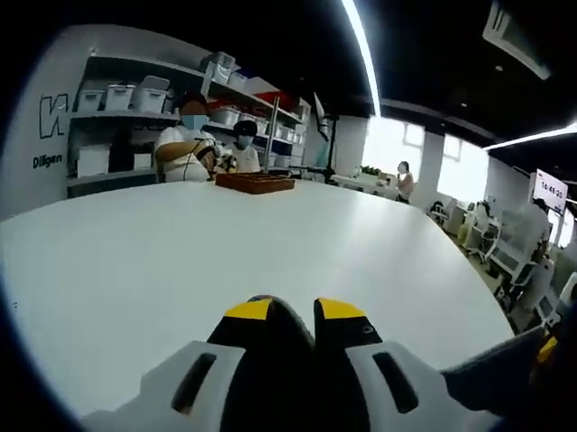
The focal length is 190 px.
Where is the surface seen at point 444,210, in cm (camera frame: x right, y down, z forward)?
(401.7, -15.6, 381.6)

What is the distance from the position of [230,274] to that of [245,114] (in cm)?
282.9

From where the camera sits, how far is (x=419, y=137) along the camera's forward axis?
4301mm

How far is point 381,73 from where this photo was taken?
2.660m

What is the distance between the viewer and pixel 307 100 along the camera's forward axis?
14.739 feet

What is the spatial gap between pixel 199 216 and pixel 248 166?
5.165 ft

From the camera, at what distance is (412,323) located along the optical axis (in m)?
0.175

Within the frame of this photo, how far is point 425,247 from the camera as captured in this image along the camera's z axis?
1.441ft

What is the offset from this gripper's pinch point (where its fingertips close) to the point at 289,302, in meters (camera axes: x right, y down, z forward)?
(0.000, 0.051, 0.082)

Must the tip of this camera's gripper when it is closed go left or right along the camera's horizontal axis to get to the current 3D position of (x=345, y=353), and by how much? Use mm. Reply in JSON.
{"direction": "right", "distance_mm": 23}

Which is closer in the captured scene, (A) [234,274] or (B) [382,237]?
(A) [234,274]

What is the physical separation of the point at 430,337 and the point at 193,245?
0.377 metres

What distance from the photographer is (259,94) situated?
340.2cm

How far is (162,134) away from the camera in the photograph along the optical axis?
90.6 centimetres

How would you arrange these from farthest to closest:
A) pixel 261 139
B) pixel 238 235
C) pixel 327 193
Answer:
1. pixel 261 139
2. pixel 327 193
3. pixel 238 235

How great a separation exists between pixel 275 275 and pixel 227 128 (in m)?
2.477

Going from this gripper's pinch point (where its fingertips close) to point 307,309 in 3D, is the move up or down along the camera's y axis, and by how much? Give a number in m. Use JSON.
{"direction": "down", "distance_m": 0.056}

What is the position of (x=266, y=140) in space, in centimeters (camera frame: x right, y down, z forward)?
(-49.6, -147.3, 351.0)

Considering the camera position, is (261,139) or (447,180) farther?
(447,180)

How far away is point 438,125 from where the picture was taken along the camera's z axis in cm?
372.0

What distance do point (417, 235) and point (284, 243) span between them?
0.464 m

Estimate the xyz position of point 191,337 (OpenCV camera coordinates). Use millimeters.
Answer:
(-92, 111, 131)

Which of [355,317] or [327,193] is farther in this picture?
[327,193]

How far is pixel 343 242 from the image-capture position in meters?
0.405

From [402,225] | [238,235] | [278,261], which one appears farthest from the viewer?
[402,225]

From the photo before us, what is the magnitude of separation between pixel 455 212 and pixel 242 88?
5151 millimetres

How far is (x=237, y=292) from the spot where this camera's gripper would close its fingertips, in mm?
113
